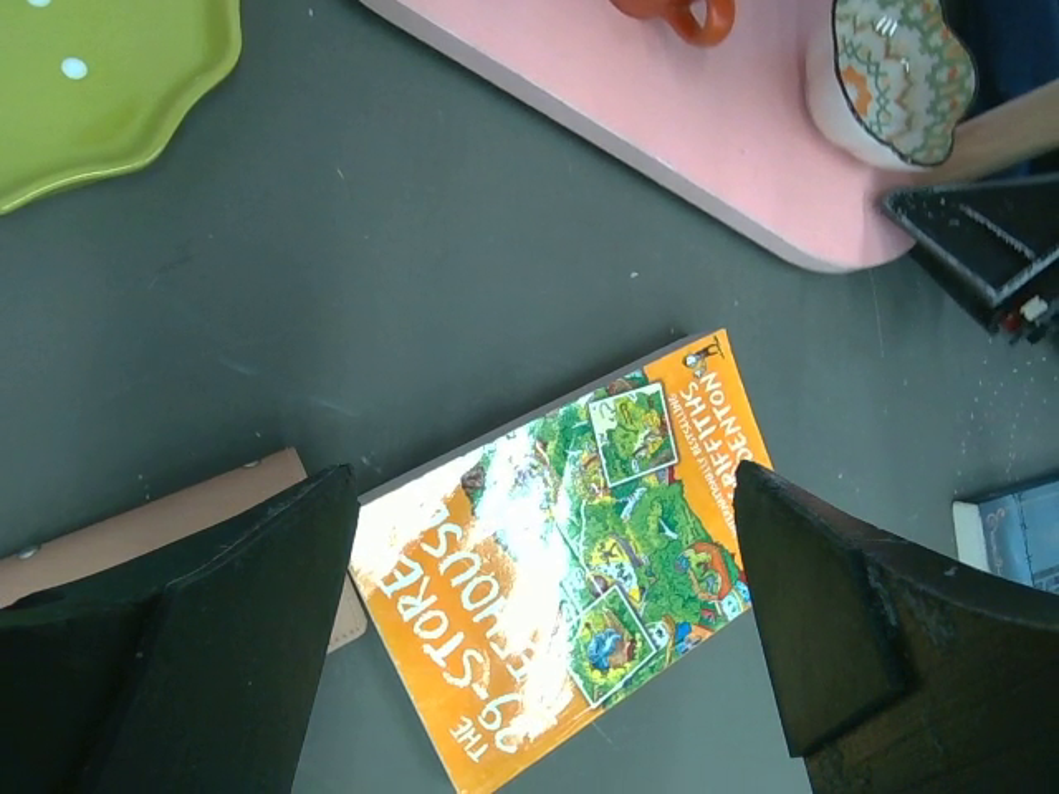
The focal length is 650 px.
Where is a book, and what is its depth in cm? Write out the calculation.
Pixel: (550, 563)
Edges: (521, 421), (648, 681)
Size in pixels = sqrt((648 - 521)**2 + (681 - 421)**2) = 289 px
Physical size ~ 13.0 cm
Depth = focal length * physical size / size in pixels = 650 * 13.0 / 289 = 29.2 cm
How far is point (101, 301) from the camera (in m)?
0.233
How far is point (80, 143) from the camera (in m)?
0.228
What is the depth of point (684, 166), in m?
0.306
